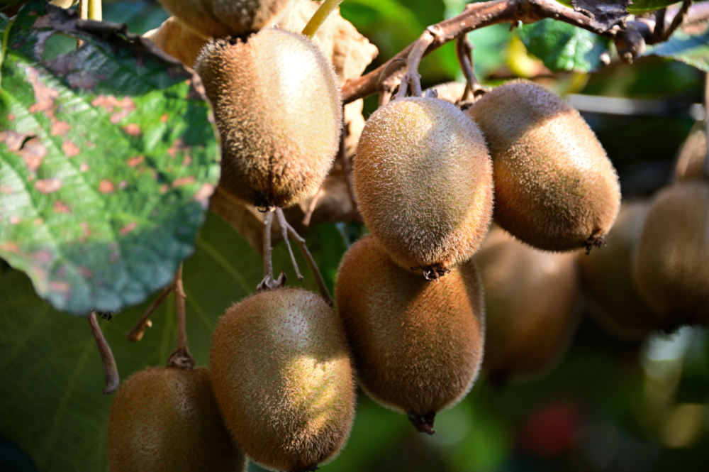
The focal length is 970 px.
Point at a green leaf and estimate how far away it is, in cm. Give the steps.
Location: (564, 45)
Opposite edges: (518, 32), (600, 56)
Apparent span = sqrt((600 - 518)^2 + (56 - 32)^2) = 85 px
True span: about 3.8 cm
Depth = focal length * true span / apparent span = 970 * 3.8 / 85 = 43.4 cm
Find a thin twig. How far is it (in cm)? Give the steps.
Location: (180, 311)
Opposite edges: (180, 264), (181, 368)
Apparent span = sqrt((181 - 180)^2 + (368 - 264)^2) = 104 px
True span: about 3.6 cm
Depth = focal length * true span / apparent span = 970 * 3.6 / 104 = 33.6 cm
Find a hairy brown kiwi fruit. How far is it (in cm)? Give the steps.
Location: (410, 331)
Opposite edges: (356, 242), (453, 404)
Apparent span = sqrt((453 - 356)^2 + (404 - 242)^2) = 189 px
True span: about 6.2 cm
Depth = focal length * true span / apparent span = 970 * 6.2 / 189 = 31.8 cm
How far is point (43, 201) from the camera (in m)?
0.267
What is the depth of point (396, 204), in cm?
29.1
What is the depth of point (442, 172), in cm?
29.1
